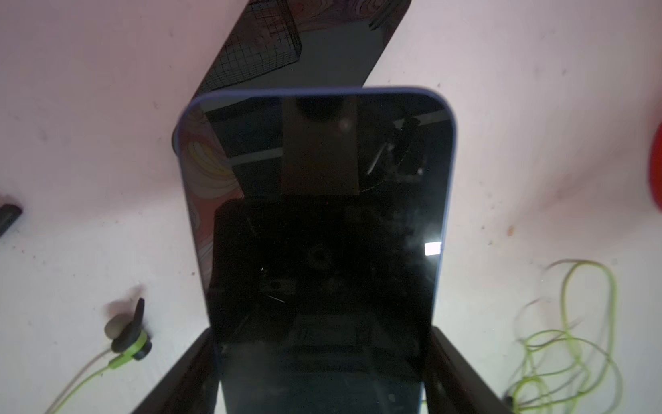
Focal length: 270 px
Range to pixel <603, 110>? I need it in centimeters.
22.1 cm.
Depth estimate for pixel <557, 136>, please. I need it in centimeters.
21.1 cm.
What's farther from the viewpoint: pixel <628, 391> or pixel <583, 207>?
Pixel <628, 391>.
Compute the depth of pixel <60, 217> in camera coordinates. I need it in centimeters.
12.6 cm.
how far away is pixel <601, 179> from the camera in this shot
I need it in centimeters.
23.4 cm.
